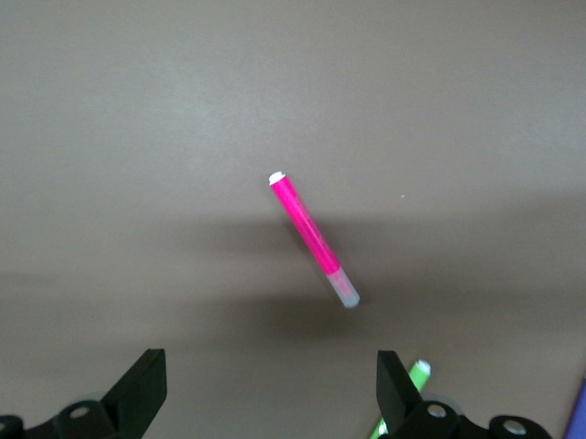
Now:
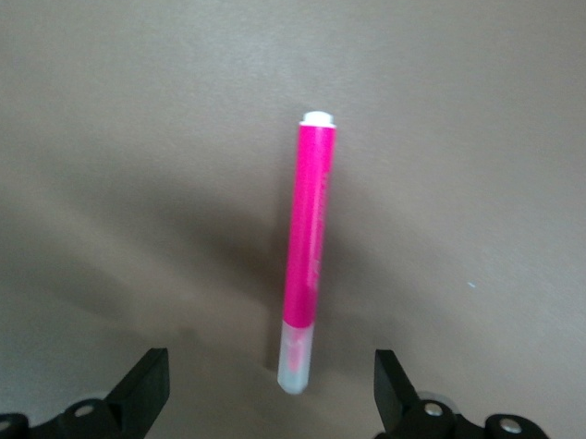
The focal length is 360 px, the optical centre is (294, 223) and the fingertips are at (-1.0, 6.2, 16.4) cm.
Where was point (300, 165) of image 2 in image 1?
[283, 202]
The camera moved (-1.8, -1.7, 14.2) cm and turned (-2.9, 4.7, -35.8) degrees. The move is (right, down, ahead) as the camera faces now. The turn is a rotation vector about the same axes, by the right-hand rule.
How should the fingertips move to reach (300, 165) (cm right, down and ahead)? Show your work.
In image 1: (283, 202)
Lens distortion: small, but the parallax is too slight for a reliable depth
Estimated depth ≈ 15.0 cm
Right of the camera = (x − centre x) × depth / focal length = (300 − 294) × 15.0 / 360 = 0.2 cm
Down from the camera = (y − centre y) × depth / focal length = (165 − 223) × 15.0 / 360 = -2.4 cm
Offset = (right, down, depth) − fingertips = (0.2, -2.4, 15.0) − (-1.0, 6.2, 16.4) = (1.2, -8.6, -1.4) cm
Would closing now pinch that exact spot? no
